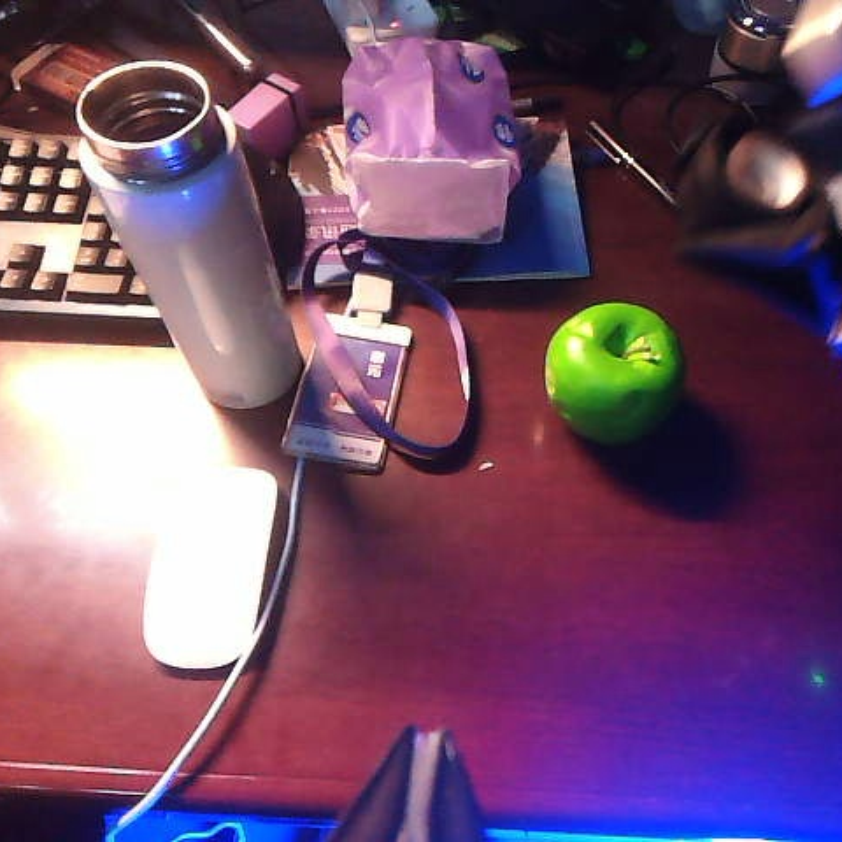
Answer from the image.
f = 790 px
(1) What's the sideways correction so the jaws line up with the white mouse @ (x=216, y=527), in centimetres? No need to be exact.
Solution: 15 cm to the left, more or less.
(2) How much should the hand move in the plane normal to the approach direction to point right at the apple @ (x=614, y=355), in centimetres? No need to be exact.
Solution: Move the gripper 7 cm to the right and 10 cm down.
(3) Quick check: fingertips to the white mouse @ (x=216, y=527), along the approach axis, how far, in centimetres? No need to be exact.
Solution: Approx. 29 cm.
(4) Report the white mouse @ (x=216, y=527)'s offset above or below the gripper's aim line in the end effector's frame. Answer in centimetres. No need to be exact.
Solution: It's 18 cm down.
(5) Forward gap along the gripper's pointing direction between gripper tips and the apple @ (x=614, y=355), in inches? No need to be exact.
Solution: Around 14 in forward.
